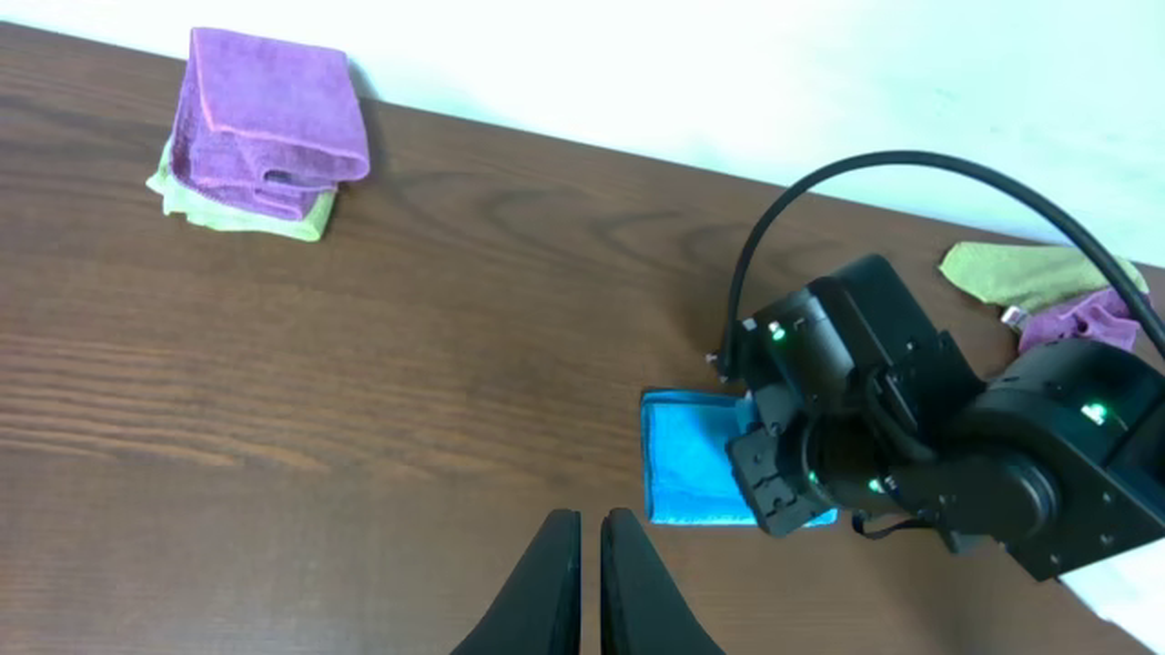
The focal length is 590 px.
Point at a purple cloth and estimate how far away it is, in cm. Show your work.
Position in the image: (268, 124)
Endpoints: (178, 111), (366, 144)
Span in pixels = sqrt((366 - 178)**2 + (144 - 111)**2) = 191 px
Real span ~ 14.8 cm
Distance = focal length * real span / span in pixels = 590 * 14.8 / 191 = 45.7 cm
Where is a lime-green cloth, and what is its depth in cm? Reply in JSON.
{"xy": [1016, 275], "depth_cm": 69.6}
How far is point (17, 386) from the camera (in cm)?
39.2
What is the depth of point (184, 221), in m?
0.47
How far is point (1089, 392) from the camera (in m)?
0.21
